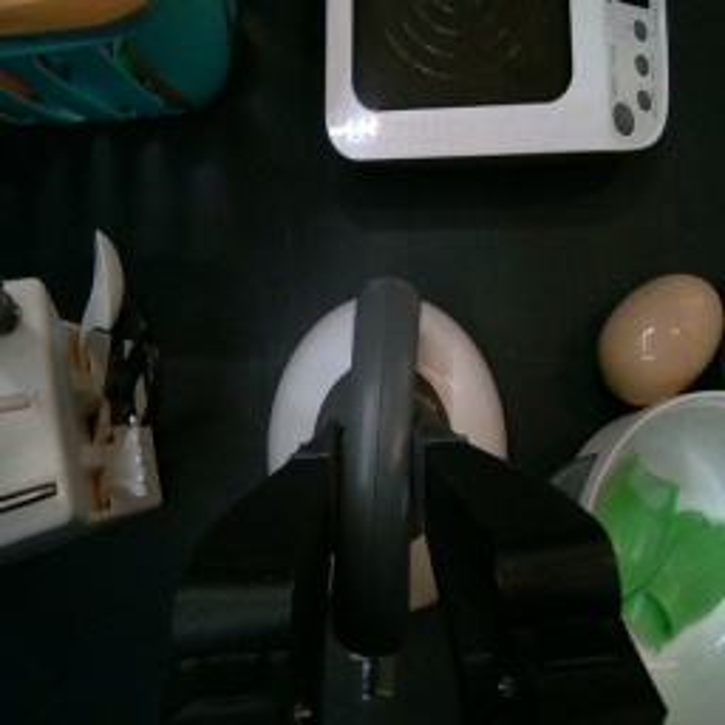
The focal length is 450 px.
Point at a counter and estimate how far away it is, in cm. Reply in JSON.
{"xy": [256, 213], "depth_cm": 26.4}
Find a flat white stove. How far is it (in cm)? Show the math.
Pixel: (497, 77)
Edges: (327, 80), (666, 80)
Apparent span = 666 - 327 = 339 px
Physical span ≈ 17.5 cm
Distance = focal length × physical span / apparent span = 450 × 17.5 / 339 = 23.2 cm
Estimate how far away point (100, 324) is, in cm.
18.7
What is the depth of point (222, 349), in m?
0.261
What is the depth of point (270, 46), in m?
0.270
